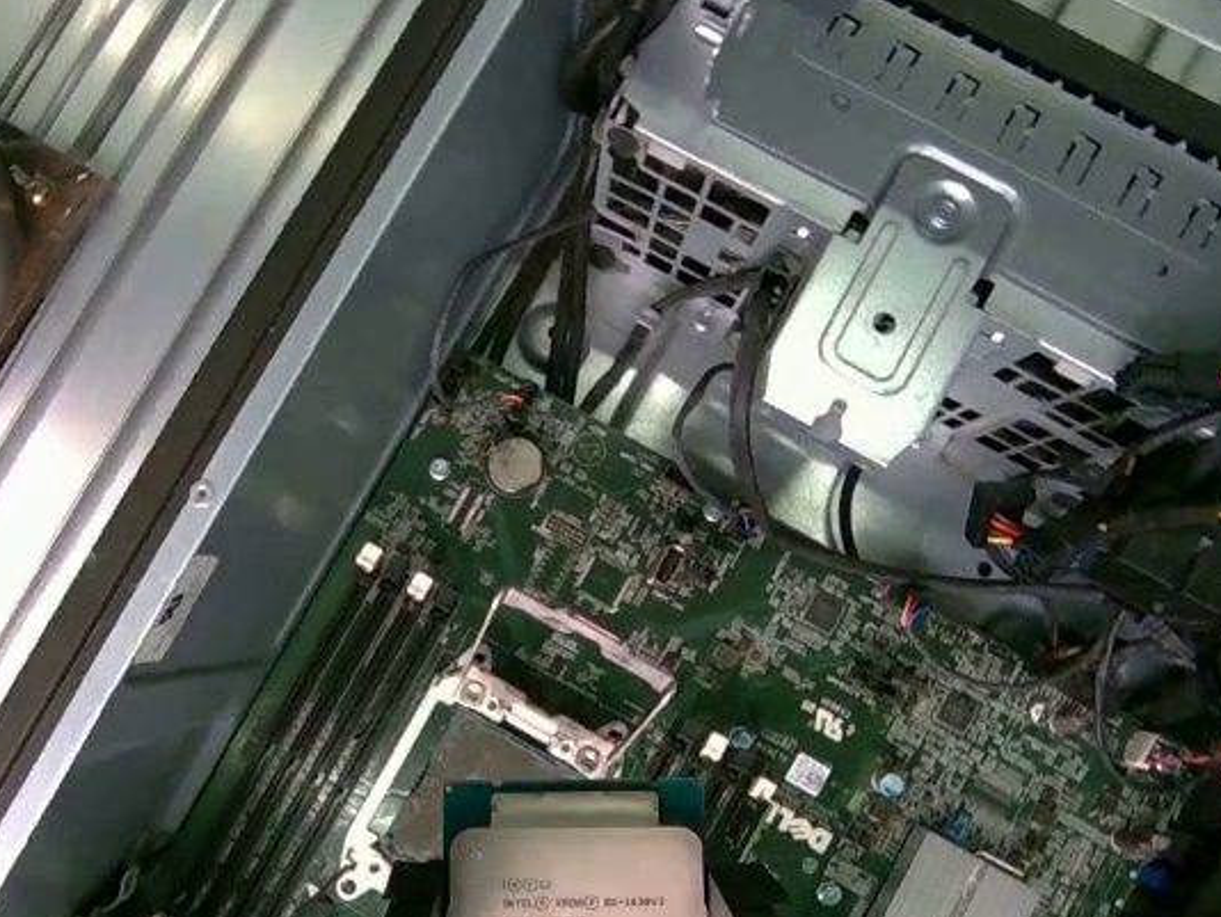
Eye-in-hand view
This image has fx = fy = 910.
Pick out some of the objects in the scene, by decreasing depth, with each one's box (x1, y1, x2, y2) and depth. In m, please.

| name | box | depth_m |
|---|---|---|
| black cable | [578, 270, 759, 414] | 0.346 |
| round silver metal device | [487, 437, 544, 496] | 0.326 |
| black cable | [428, 210, 592, 409] | 0.299 |
| round silver metal device | [912, 178, 979, 242] | 0.252 |

